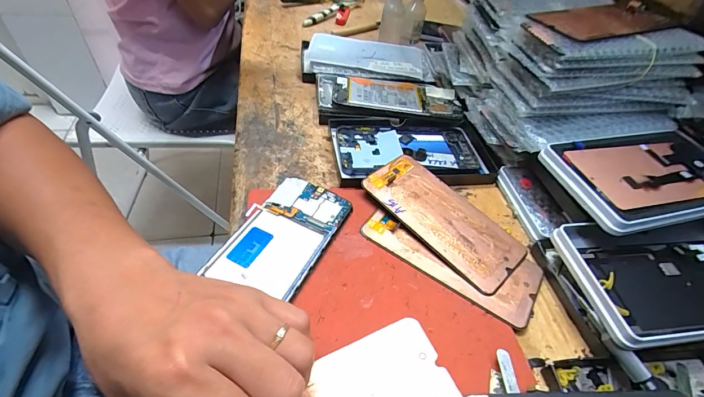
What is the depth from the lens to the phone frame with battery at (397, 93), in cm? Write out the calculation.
Opposite edges: (316, 90), (461, 106)
Actual size across the line of sight: about 18.7 cm
Apparent size = sqrt((461 - 316)^2 + (106 - 90)^2) = 146 px
Focal length: about 350 px
Depth = focal length * actual size / apparent size = 350 * 18.7 / 146 = 44.8 cm
